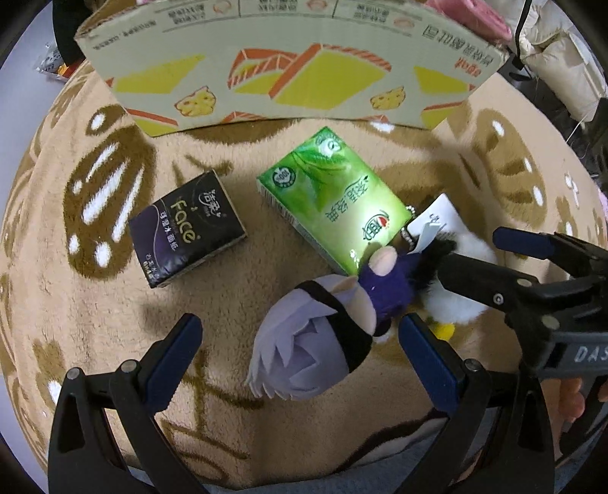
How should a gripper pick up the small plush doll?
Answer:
Gently, around its soft body.
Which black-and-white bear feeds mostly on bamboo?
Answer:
The giant panda feeds mostly on bamboo.
How far is the black tissue pack at column 186, row 227 from where the picture was taken? A rough figure will do.
Answer:
116 millimetres
Which is further into the scene, pixel column 296, row 304 or the green tissue pack at column 334, row 198?
Answer:
the green tissue pack at column 334, row 198
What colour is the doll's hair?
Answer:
The doll's hair is pale purple-grey.
Length of the straight line joining the black tissue pack at column 186, row 227 and the cardboard box at column 288, row 64? A rough figure will do.
Answer:
105 millimetres
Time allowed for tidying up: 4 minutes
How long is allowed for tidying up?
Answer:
The time allowed for tidying up is 4 minutes.
I want to know how far the cardboard box at column 288, row 64 is from the camera. A rough figure will do.
Answer:
97 millimetres
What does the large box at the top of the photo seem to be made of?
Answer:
It seems to be made of cardboard.
